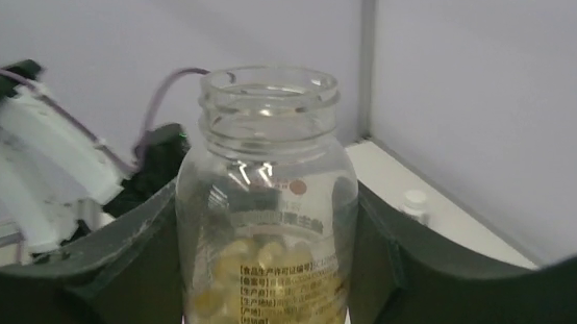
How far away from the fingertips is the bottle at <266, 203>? 5.7 cm from the fingertips.
